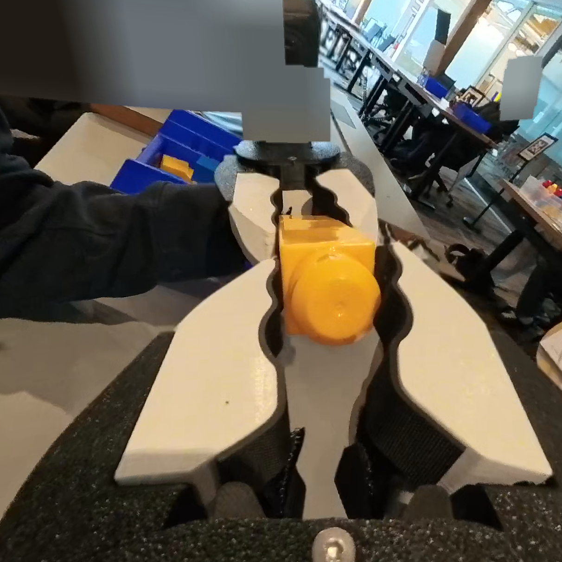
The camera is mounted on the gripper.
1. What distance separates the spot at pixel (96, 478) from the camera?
Approximately 64 millimetres.
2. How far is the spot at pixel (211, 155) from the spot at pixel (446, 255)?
Approximately 2670 millimetres.
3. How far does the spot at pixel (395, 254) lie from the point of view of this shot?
Approximately 115 millimetres.
